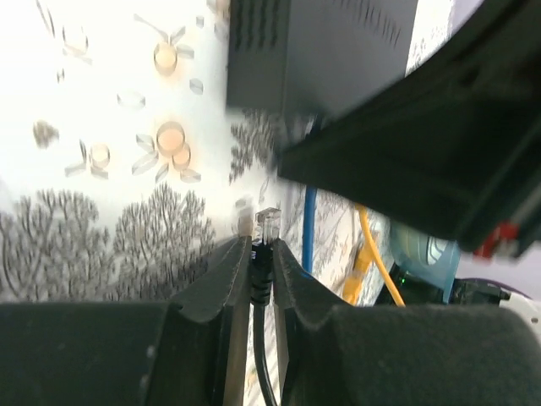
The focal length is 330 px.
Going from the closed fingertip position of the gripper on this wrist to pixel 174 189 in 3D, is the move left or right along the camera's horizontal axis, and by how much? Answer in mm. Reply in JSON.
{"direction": "left", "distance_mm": 29}

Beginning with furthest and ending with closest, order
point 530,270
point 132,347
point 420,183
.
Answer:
point 530,270 → point 420,183 → point 132,347

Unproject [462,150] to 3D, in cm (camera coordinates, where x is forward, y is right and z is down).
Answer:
(11.9, 7.2, -2.0)

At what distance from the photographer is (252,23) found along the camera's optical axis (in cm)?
11.1

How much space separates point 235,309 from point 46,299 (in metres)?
0.051

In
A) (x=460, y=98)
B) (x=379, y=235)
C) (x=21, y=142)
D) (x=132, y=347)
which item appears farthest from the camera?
(x=379, y=235)

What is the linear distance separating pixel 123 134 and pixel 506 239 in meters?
0.136

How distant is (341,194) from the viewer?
14.8cm

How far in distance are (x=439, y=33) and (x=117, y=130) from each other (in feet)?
1.502

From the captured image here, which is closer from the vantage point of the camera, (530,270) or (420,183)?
(420,183)

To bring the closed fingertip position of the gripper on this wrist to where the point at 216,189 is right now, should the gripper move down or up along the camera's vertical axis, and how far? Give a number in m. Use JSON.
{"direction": "up", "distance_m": 0.025}

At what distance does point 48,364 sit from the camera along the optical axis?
0.030m

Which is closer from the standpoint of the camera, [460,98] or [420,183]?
[460,98]

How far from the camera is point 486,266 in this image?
0.680 meters

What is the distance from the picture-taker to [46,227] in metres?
0.081

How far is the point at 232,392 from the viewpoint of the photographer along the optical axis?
7.6 cm

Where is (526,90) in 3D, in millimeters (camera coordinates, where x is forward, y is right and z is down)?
(100, 80, -35)

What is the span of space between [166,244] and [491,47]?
12.3cm

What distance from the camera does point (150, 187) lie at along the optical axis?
104mm

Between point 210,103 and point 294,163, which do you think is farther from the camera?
point 294,163

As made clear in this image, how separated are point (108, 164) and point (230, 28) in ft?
0.215

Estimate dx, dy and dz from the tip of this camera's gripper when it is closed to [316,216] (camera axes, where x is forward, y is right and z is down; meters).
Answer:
(0.067, 0.036, -0.011)

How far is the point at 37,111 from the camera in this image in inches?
2.93

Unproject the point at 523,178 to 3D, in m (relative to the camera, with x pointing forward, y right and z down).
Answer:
(0.109, 0.087, -0.009)

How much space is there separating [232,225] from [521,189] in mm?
106

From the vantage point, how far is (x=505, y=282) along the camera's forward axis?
0.657 m

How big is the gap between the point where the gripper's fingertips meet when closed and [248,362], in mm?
76
